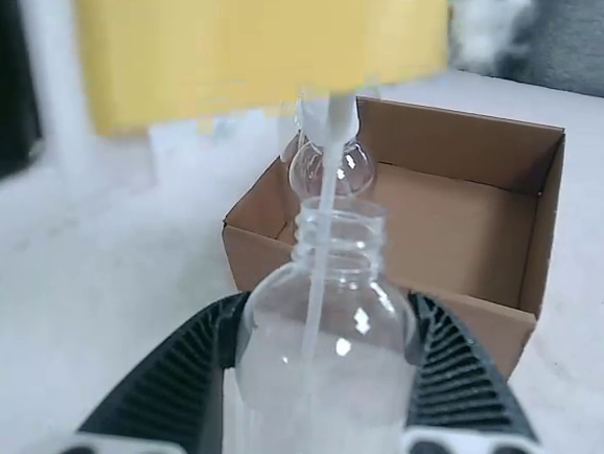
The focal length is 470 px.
Say which is nearer to the lens: the surface at <68, 424> or the surface at <527, 206>.
The surface at <68, 424>
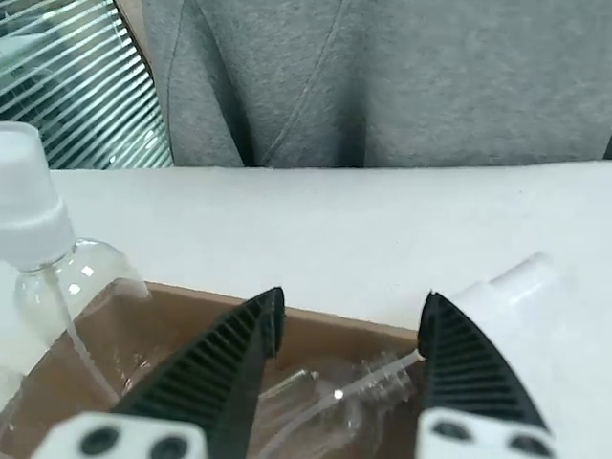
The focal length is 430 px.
Say which is nearer to the lens: the standing bottle near <33, 249> or the box near <336, 330>.
The standing bottle
